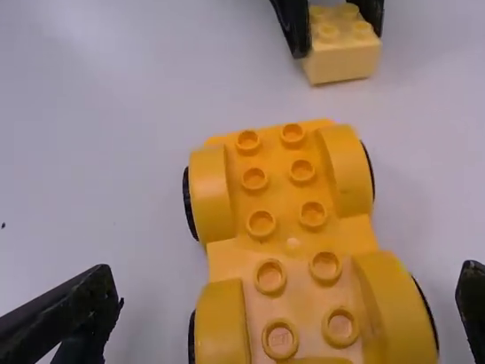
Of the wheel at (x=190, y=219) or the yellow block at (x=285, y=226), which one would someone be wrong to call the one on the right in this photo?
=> The wheel.
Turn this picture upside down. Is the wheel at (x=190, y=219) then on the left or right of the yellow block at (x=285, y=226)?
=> Right.
